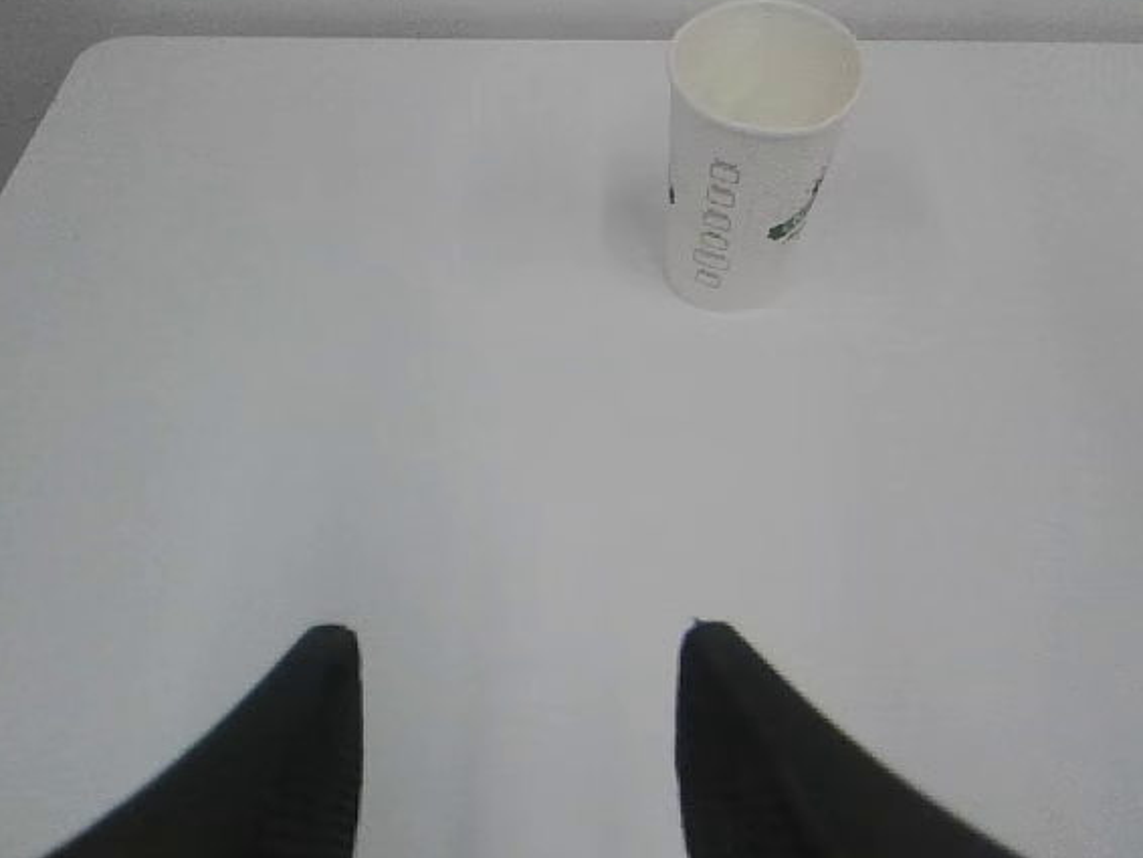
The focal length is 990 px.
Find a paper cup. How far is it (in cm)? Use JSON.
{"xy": [768, 71], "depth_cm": 45.5}
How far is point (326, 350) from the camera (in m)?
0.476
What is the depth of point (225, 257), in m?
0.518
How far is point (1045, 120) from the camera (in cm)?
56.1
